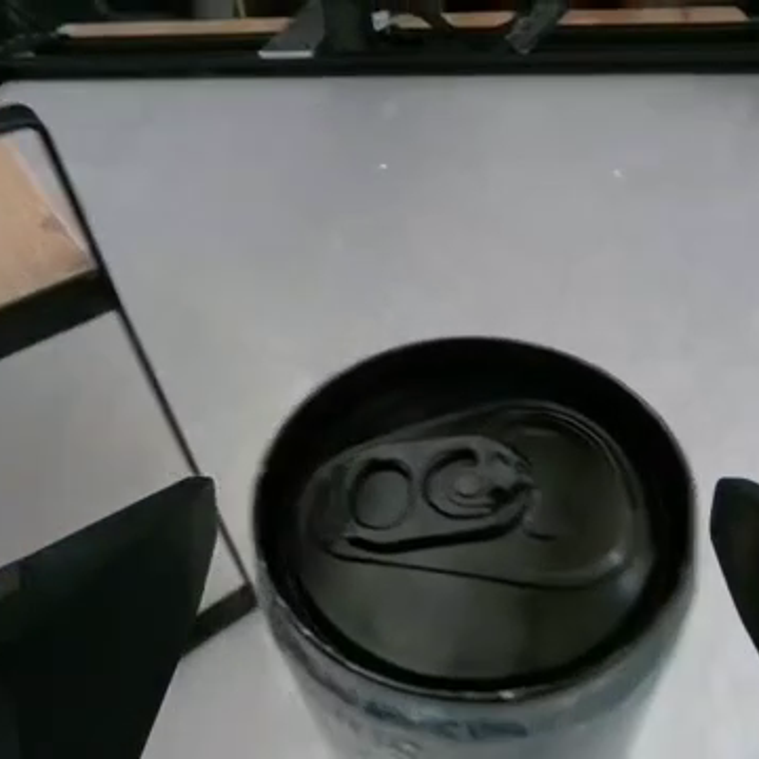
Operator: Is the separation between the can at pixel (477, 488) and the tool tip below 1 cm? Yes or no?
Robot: no
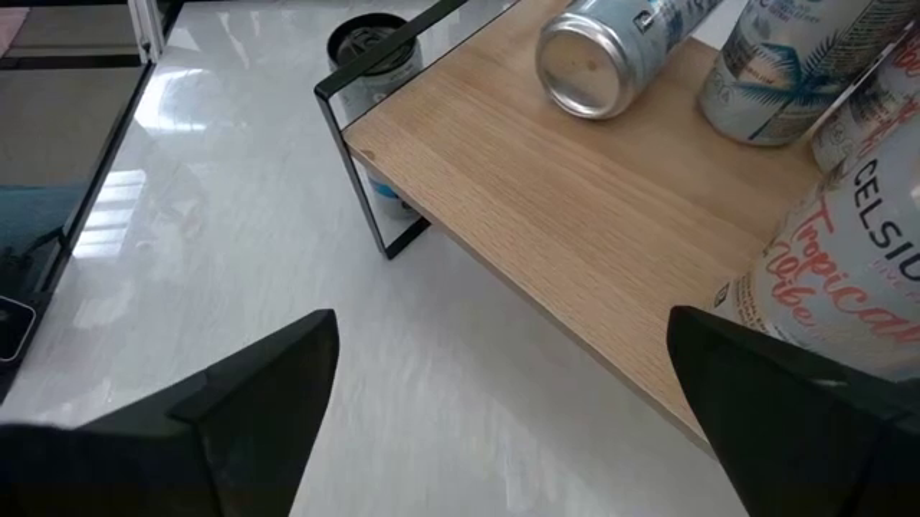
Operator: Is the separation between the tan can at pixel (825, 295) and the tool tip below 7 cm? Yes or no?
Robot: no
